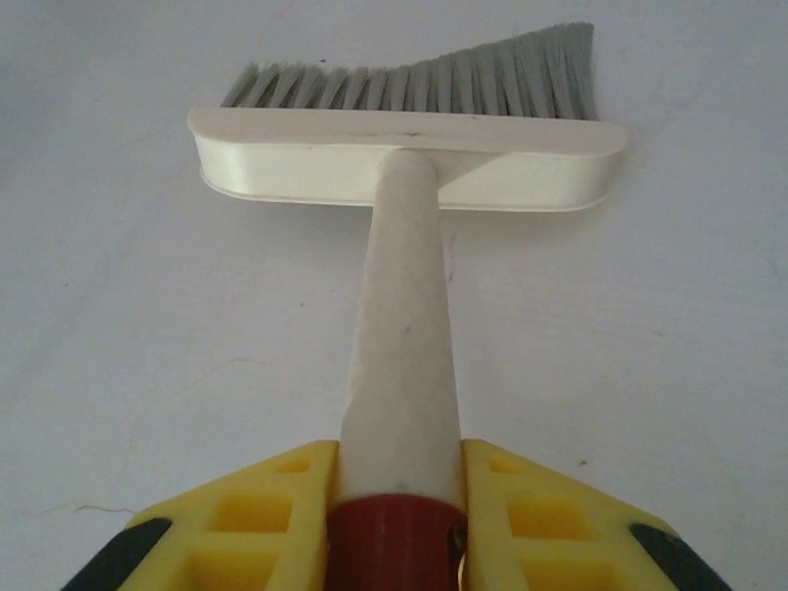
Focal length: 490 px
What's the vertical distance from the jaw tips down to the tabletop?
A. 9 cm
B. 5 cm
A. 9 cm
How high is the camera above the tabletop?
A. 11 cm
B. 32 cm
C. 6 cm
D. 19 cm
D. 19 cm
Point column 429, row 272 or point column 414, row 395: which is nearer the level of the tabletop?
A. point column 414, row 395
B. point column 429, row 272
B. point column 429, row 272
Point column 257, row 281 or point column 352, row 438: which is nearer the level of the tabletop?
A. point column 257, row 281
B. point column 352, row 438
A. point column 257, row 281
